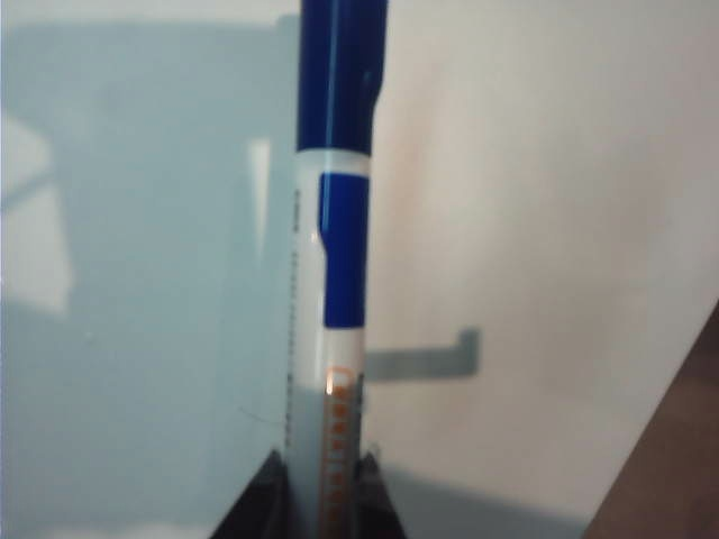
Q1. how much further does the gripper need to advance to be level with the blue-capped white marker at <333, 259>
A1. 0.7 centimeters.

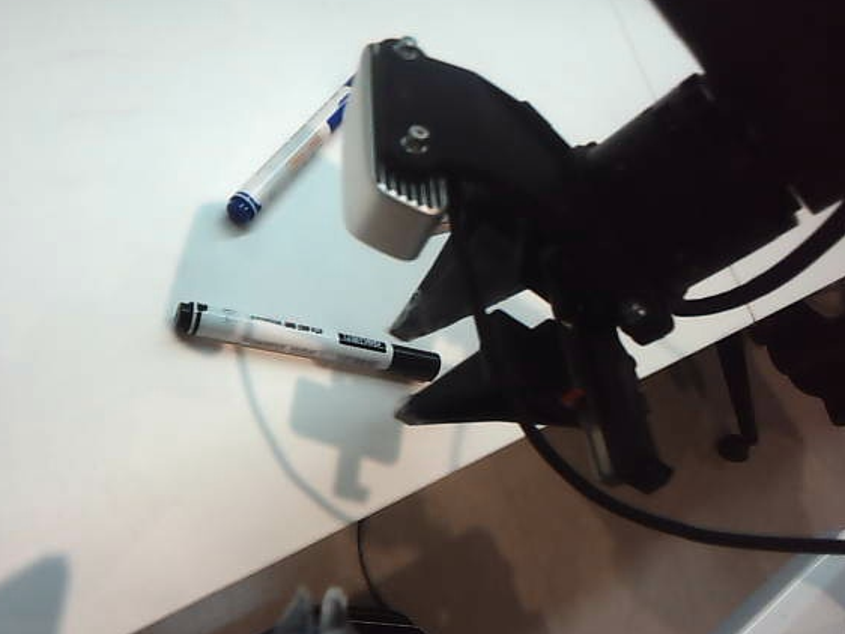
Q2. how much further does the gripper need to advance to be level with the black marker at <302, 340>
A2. 24.2 centimeters.

